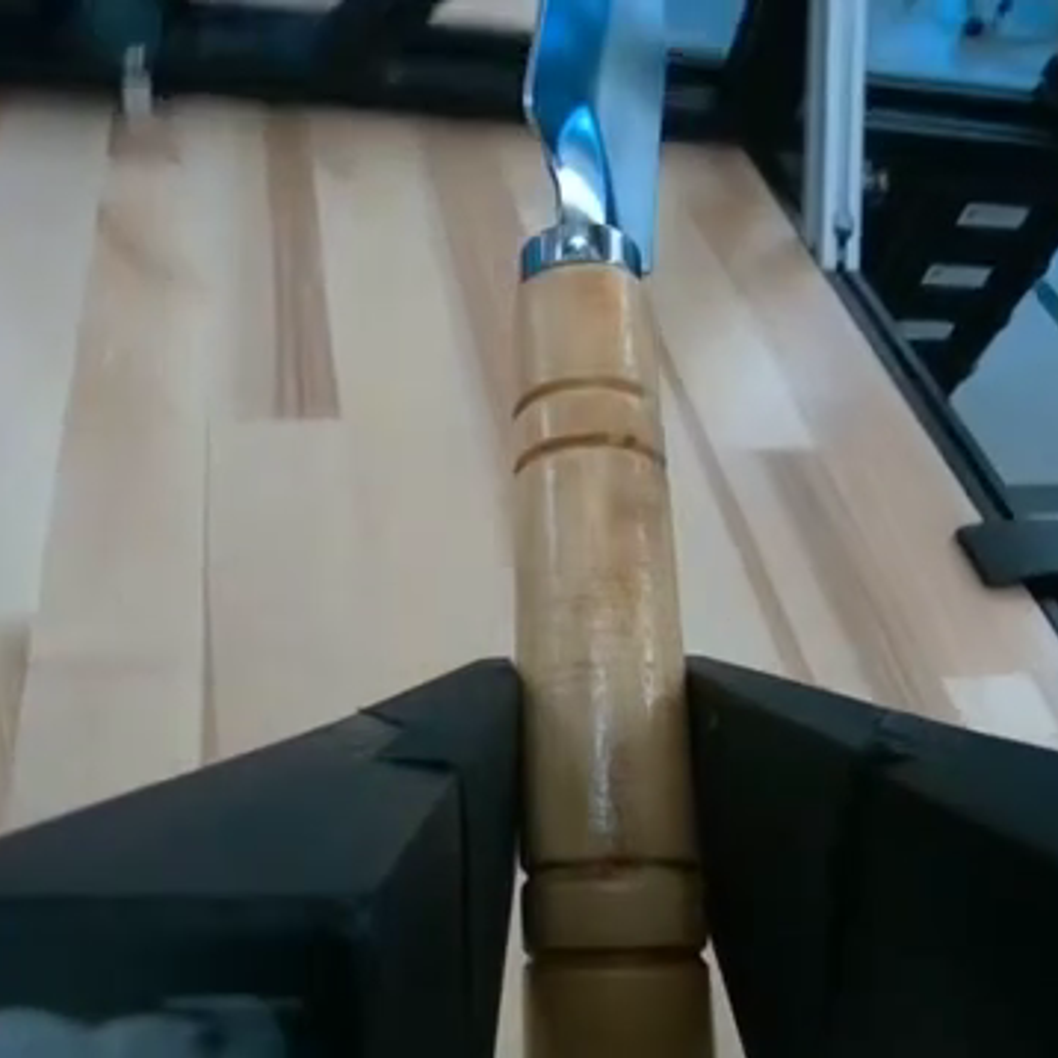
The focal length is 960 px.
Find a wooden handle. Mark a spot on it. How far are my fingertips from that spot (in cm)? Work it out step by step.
Where the fingertips would meet: at (588, 709), depth ≈ 11.0 cm
Wooden handle: at (607, 899), depth ≈ 8.3 cm
Ahead = object depth − fingertip depth = 8.3 − 11.0 = -2.7 cm
Right of the fingertips ≈ -0.1 cm
Down from the fingertips ≈ 1.2 cm
Distance = √(ahead² + right² + down²) = √((-2.7)² + (-0.1)² + 1.2²) = 3.0 cm
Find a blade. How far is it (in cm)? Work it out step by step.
Location: (595, 69)
Edges: (534, 126), (661, 134)
Span in pixels = √((661 − 534)² + (134 − 126)²) = 127 px
Actual span ≈ 1.6 cm
Distance from the camera = focal length × actual span ÷ span in pixels = 960 × 1.6 ÷ 127 = 12.1 cm
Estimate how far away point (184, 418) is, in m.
0.312
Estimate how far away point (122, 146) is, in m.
0.406
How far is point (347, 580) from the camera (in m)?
0.280
